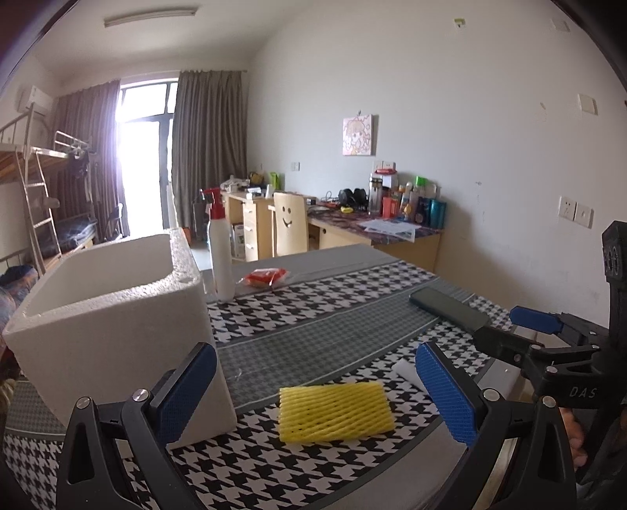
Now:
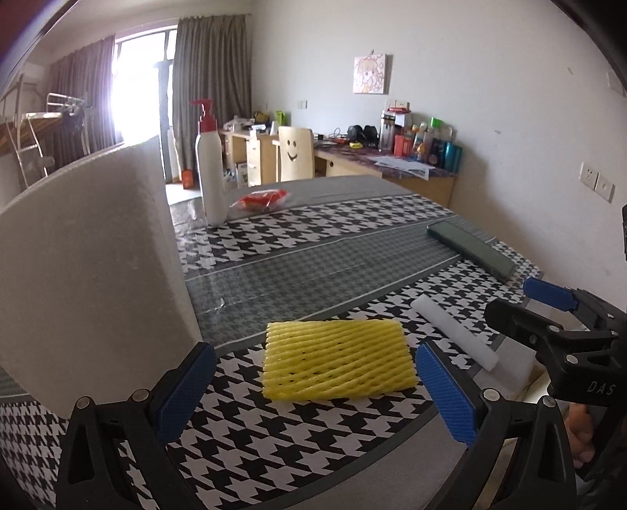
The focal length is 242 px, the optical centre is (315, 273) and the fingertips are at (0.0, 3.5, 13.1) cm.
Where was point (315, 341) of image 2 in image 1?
[316, 401]
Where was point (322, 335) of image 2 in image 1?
[321, 396]
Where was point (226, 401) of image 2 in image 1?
[251, 446]
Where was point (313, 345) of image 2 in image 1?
[315, 403]
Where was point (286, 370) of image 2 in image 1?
[296, 422]
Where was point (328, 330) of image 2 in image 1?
[326, 392]
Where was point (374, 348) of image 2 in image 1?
[361, 403]
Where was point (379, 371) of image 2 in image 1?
[365, 419]
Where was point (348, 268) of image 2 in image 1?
[341, 341]
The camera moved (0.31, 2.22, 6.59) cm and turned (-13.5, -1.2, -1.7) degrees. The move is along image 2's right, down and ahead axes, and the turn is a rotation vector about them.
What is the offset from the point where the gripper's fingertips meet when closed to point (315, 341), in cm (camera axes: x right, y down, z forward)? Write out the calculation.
Same point in image 1: (316, 401)
Lens distortion: too large to triangulate
Estimated depth ≈ 17.6 cm
Right of the camera ≈ 0.0 cm
Down from the camera ≈ 5.1 cm
Offset = (right, down, depth) − fingertips = (0.0, 5.1, 17.6) − (0.0, 3.5, 13.1) = (0.0, 1.6, 4.5) cm
Between the fingers? no
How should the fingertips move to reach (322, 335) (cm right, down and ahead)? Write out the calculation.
Same point in image 1: (321, 396)
Lens distortion: small
Without the rotation = (321, 396) rotated by (13.5, 1.2, 1.7) degrees = (323, 331)
Disparity in y = 331 − 335 = -4 px, too small to triangulate
Estimated depth ≈ 18.2 cm
Right of the camera ≈ 0.6 cm
Down from the camera ≈ 4.8 cm
Offset = (right, down, depth) − fingertips = (0.6, 4.8, 18.2) − (0.0, 3.5, 13.1) = (0.6, 1.3, 5.1) cm
Between the fingers? no
